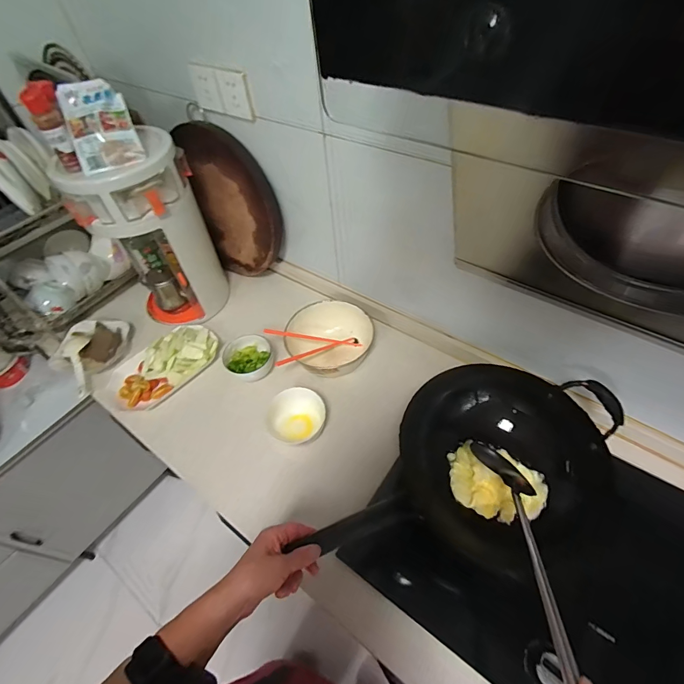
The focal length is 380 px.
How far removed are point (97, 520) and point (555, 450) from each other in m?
1.263

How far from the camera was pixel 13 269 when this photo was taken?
976 millimetres

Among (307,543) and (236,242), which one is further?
(236,242)

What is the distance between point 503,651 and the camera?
2.343 ft

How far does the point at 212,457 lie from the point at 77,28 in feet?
3.661

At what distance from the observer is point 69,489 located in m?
1.048

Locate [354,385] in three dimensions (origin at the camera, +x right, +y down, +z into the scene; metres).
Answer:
(0.030, 0.110, 0.961)

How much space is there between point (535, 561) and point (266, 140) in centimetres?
89.4

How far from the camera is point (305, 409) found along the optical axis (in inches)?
31.34

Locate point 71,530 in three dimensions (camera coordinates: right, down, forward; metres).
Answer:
(-0.778, 0.541, 1.097)

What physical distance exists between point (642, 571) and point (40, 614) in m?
1.618

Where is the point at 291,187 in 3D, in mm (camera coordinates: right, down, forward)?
(-124, -378, 933)

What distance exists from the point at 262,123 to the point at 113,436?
36.31 inches

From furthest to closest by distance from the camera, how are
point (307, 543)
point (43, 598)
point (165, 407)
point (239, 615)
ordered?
point (43, 598) → point (165, 407) → point (307, 543) → point (239, 615)

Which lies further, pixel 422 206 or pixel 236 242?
pixel 236 242

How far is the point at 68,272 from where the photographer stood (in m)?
0.943

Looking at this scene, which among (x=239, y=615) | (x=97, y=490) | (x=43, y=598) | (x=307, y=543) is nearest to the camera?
(x=239, y=615)

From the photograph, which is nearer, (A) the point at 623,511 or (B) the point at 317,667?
(A) the point at 623,511

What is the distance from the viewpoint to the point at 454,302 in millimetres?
866

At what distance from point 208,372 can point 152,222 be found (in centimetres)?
33.9

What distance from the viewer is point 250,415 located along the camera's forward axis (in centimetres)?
83.1

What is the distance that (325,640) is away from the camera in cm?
117.6

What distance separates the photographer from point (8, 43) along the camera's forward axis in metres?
0.859
